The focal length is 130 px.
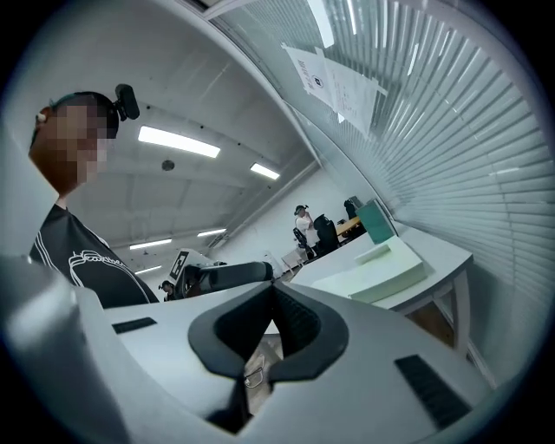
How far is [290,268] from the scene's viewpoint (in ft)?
13.816

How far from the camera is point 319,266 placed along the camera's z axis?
106.7 cm

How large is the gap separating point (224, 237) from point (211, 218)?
1.155 meters

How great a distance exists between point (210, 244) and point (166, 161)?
5342mm

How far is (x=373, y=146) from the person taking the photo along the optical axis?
0.485 meters

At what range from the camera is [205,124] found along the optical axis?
1.941 meters

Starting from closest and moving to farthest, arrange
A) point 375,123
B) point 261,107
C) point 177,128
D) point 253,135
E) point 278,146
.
point 375,123, point 177,128, point 261,107, point 253,135, point 278,146

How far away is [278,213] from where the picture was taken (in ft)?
16.484

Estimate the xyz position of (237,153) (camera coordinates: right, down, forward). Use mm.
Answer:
(-981, -1744, 3098)

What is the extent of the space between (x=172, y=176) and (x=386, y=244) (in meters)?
3.697

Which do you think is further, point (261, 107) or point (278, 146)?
point (278, 146)

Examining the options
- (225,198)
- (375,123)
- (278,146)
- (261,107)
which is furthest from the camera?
(225,198)

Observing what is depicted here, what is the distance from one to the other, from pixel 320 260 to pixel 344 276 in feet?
2.250

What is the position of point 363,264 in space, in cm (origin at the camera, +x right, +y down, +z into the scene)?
(42.9, 21.1, 54.7)

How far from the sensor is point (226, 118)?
2057mm

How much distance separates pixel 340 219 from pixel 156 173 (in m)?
5.108

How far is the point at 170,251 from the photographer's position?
4872mm

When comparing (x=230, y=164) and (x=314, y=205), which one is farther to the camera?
(x=314, y=205)

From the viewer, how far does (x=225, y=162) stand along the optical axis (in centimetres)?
317.6

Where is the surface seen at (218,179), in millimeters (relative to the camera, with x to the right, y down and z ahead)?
(-1640, -1186, 3564)

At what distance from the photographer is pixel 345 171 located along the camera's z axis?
1.439m

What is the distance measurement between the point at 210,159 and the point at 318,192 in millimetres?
3428
